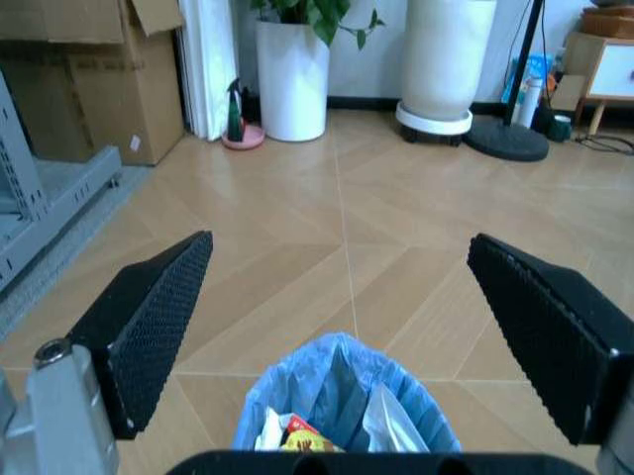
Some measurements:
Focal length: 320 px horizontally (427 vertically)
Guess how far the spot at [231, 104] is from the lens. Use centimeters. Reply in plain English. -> The camera sees the spot at [231, 104] at a depth of 148.9 cm.
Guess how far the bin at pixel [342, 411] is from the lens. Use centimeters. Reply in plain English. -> The camera sees the bin at pixel [342, 411] at a depth of 41.9 cm.
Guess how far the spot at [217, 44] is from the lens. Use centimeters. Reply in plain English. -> The camera sees the spot at [217, 44] at a depth of 148.3 cm.
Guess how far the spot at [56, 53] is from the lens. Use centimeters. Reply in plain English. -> The camera sees the spot at [56, 53] at a depth of 120.2 cm.
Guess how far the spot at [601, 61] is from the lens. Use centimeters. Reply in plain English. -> The camera sees the spot at [601, 61] at a depth of 167.0 cm.
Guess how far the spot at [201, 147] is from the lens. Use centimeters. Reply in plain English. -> The camera sees the spot at [201, 147] at a depth of 154.3 cm.
